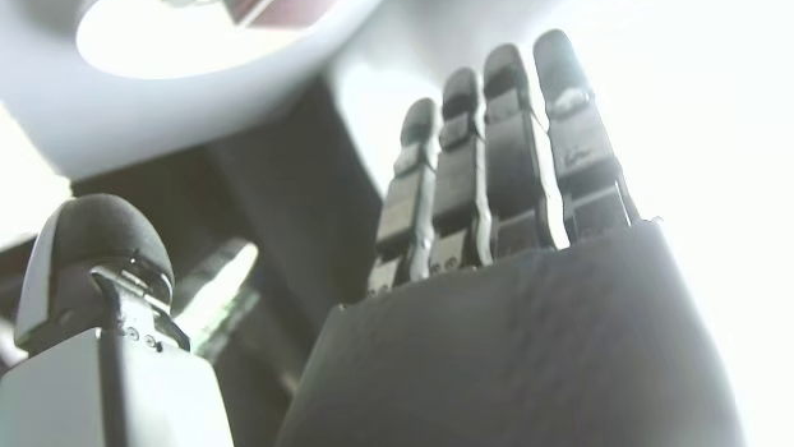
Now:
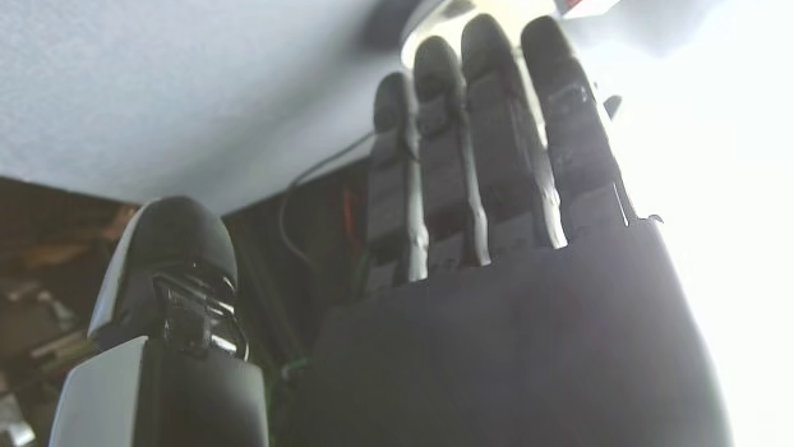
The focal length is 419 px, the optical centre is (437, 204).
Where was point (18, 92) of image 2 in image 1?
out of view
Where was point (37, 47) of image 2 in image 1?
out of view
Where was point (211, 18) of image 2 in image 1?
out of view
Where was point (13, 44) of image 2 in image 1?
out of view
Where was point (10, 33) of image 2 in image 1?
out of view
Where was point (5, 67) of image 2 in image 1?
out of view
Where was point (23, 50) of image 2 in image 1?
out of view
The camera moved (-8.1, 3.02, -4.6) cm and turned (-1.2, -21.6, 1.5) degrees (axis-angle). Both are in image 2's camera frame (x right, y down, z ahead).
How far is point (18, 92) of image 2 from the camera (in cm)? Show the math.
Match in image 1: out of view, so can't triangulate
Depth ~ 24.3 cm
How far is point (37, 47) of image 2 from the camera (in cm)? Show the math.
Match in image 1: out of view, so can't triangulate
Depth ~ 21.6 cm
